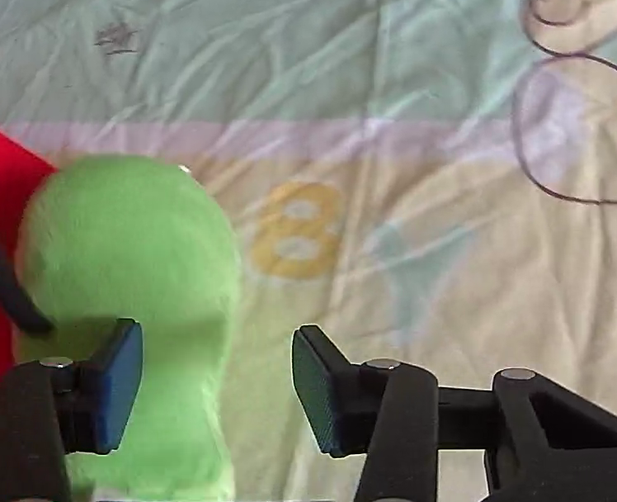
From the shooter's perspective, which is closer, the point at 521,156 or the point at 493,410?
the point at 493,410

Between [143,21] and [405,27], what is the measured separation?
14.4cm

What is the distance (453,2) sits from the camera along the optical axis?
22.9cm

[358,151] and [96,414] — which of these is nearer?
[96,414]

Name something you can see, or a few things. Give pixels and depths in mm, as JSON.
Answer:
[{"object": "cartoon-print sheet", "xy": [548, 310], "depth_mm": 184}, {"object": "green plush", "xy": [136, 244], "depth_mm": 136}]

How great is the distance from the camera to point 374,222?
21.5cm

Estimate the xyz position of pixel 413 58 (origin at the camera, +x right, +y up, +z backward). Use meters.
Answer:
(0.042, 0.073, -0.229)

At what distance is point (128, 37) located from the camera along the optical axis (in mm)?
297

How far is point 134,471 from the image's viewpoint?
0.139m

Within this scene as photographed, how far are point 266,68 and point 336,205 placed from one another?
7.5cm

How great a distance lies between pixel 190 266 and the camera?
129 millimetres

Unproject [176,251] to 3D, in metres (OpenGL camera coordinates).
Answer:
(-0.028, 0.000, -0.130)

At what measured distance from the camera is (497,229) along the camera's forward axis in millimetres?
198

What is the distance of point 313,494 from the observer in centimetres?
19.3

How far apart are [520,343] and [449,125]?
81 millimetres

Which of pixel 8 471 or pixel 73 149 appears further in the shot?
pixel 73 149

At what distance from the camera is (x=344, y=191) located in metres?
0.224

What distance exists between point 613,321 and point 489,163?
6.9 cm
